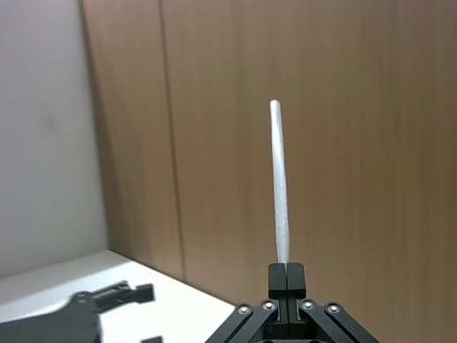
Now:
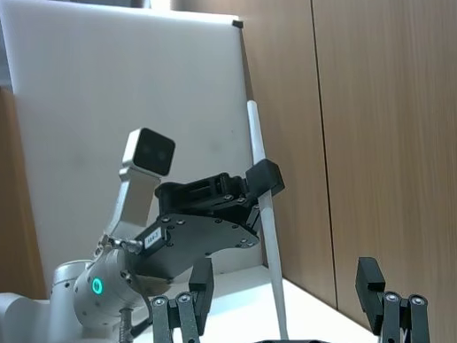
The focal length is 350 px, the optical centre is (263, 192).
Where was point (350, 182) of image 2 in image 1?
[196, 162]
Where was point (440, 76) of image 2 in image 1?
[268, 72]
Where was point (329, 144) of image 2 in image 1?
[176, 126]
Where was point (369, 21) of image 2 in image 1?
[212, 14]
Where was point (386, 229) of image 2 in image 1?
[227, 204]
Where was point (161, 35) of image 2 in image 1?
out of view
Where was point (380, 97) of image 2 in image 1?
[221, 85]
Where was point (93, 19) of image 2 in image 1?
out of view
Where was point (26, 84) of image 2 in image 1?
out of view
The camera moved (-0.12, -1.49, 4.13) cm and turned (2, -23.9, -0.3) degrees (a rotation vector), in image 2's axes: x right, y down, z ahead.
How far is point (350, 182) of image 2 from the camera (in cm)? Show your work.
Match in image 1: (196, 162)
Lens distortion: small
Corrected for the turn = (196, 162) rotated by (-2, 23.9, 0.3) degrees = (344, 174)
Shift in y = 174 - 182 = -8 px, too small to triangulate
Depth by eye ≈ 58.4 cm
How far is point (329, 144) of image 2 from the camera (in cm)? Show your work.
Match in image 1: (176, 126)
Lens distortion: small
Corrected for the turn = (176, 126) rotated by (-2, 23.9, 0.3) degrees = (325, 140)
Shift in x = 325 - 329 = -4 px, too small to triangulate
Depth by eye ≈ 62.3 cm
